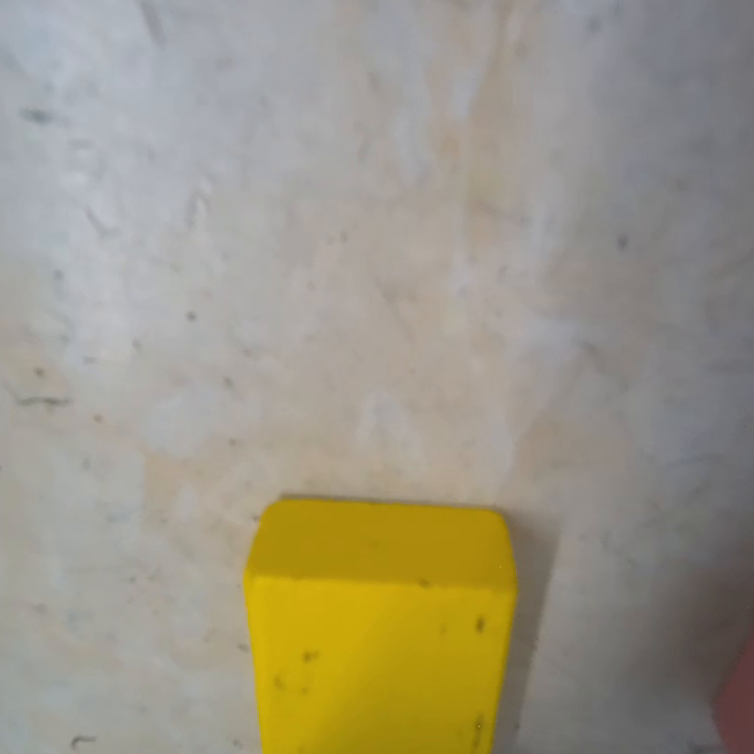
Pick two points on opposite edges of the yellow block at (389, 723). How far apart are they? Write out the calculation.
Actual size ≈ 2.8 cm
Edges: (260, 723), (494, 723)
Apparent size = 494 - 260 = 234 px
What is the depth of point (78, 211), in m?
0.061
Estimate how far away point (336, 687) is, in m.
0.070
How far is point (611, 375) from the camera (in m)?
0.065
